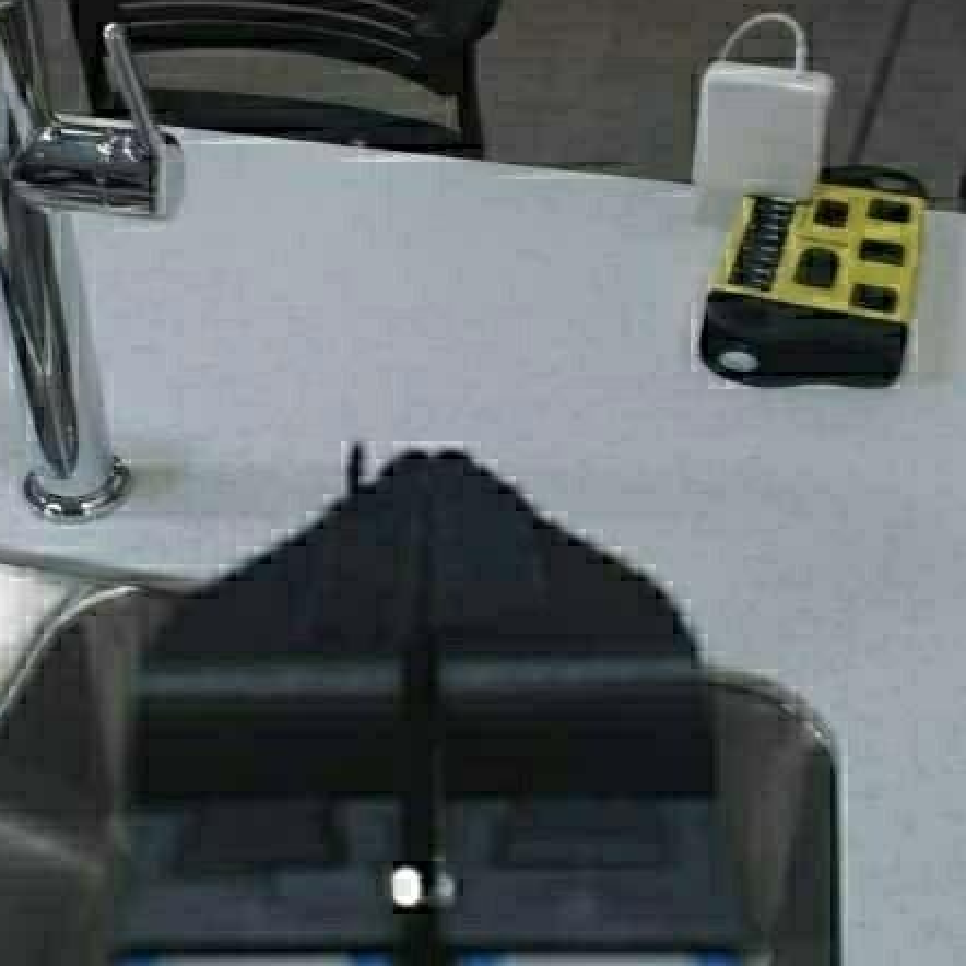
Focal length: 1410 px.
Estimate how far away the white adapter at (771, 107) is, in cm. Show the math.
Actual size ≈ 8.7 cm
Edge pixels: (697, 101), (828, 112)
Size in pixels = √((828 − 697)² + (112 − 101)²) = 131 px
Depth = focal length × actual size / size in pixels = 1410 × 8.7 / 131 = 93.6 cm
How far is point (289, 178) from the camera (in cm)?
101.2
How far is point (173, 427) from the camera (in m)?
0.763
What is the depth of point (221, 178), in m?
1.010
